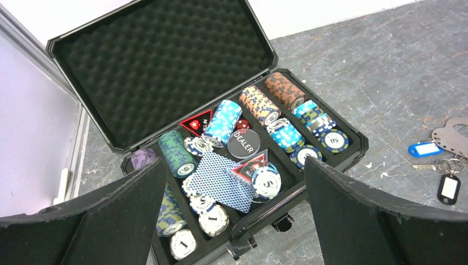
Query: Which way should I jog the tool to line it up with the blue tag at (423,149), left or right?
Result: That's right.
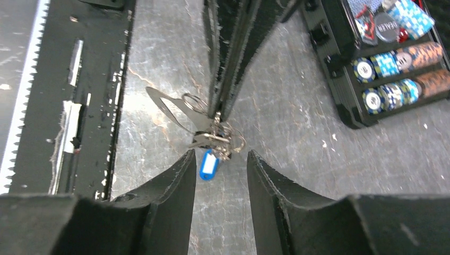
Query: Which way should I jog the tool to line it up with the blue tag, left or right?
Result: That's left.
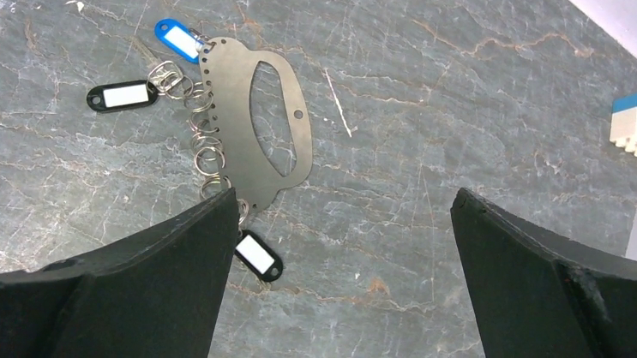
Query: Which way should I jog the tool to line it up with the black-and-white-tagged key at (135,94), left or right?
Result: That's left.
